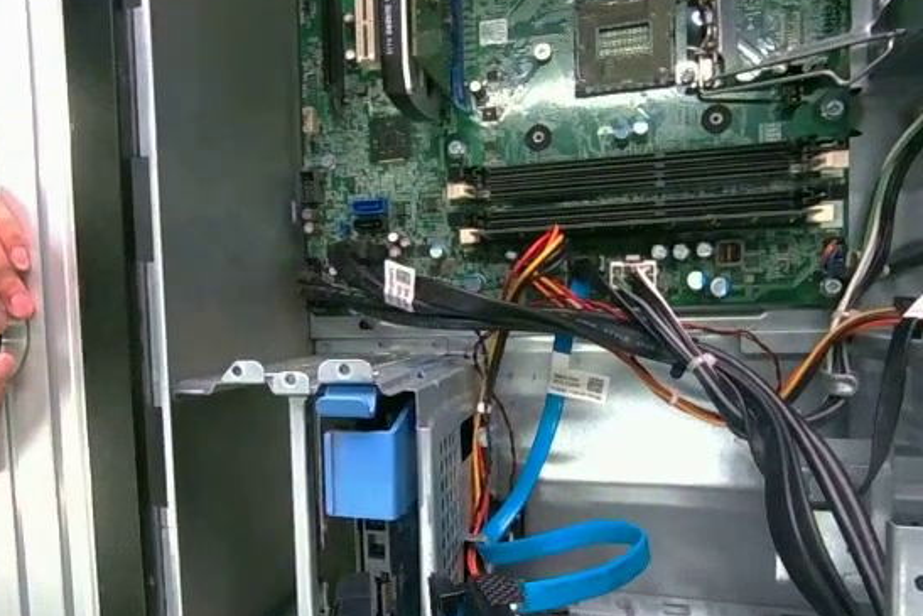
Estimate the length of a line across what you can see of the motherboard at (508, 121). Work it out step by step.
Real span: about 24.3 cm
Edge pixels: (302, 121), (854, 121)
Apparent span = 854 - 302 = 552 px
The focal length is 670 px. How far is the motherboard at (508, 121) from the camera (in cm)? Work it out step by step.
Depth = focal length * real span / apparent span = 670 * 24.3 / 552 = 29.5 cm
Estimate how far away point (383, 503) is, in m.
0.196
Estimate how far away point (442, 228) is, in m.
0.326
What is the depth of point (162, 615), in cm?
21.2
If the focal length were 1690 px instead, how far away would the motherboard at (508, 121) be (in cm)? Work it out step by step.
Depth = focal length * real span / apparent span = 1690 * 24.3 / 552 = 74.4 cm
